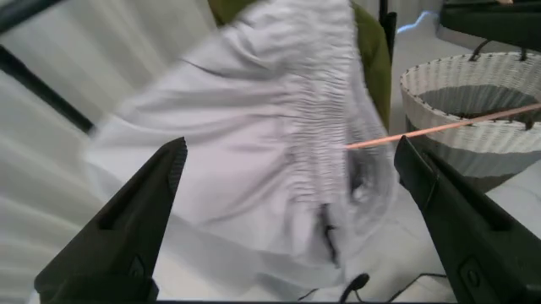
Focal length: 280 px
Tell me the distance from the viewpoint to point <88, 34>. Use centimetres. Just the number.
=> 91.3
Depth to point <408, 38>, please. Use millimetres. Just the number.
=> 1760
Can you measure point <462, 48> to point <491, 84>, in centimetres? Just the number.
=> 75.1
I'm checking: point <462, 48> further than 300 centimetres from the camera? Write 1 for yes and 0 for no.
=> 0
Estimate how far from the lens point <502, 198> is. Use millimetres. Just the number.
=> 1076
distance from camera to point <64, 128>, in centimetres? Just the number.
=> 105.2
